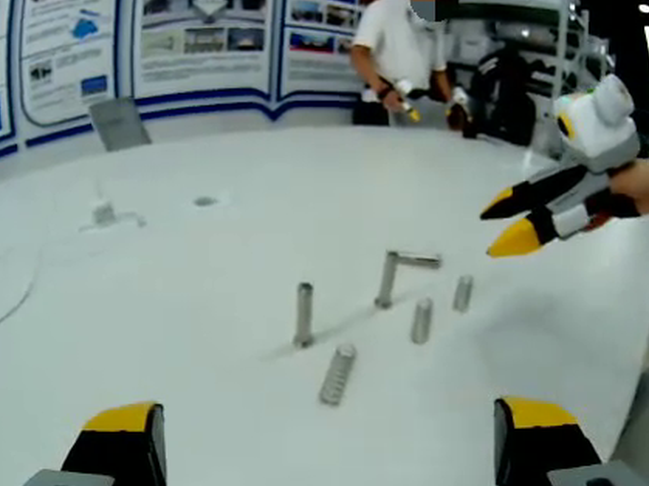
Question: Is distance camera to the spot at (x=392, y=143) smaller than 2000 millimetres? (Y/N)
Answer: Y

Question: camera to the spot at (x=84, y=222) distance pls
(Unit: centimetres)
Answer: The spot at (x=84, y=222) sits about 43.6 centimetres away.

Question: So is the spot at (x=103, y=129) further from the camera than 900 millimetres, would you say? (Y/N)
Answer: Y

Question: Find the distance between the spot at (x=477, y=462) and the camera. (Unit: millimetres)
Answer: Roughly 169 millimetres.

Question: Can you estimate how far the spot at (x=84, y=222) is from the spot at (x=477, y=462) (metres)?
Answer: Best guess: 0.597 metres.

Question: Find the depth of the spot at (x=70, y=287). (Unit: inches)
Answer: I'd estimate 11.6 inches.

